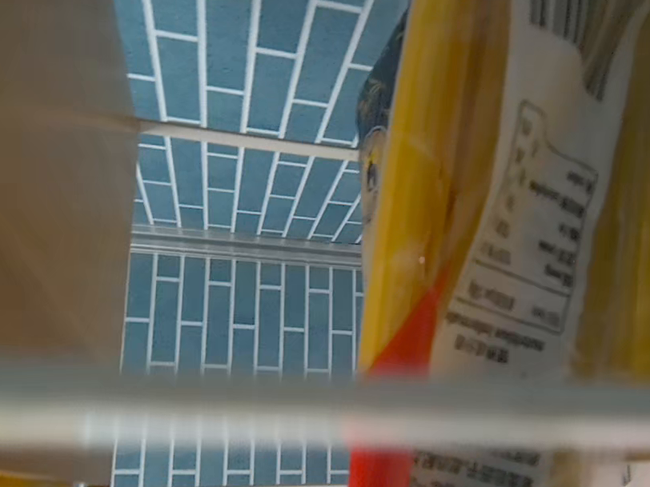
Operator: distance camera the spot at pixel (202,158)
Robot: 67.7 cm
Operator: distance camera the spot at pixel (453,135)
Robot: 8.9 cm
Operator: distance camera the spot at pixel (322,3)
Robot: 45.4 cm
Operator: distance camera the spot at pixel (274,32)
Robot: 48.4 cm
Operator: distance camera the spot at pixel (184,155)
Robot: 67.3 cm
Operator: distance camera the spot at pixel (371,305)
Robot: 8.7 cm
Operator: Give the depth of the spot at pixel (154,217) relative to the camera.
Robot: 84.1 cm
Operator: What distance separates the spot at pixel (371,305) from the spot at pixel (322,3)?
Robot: 40.7 cm
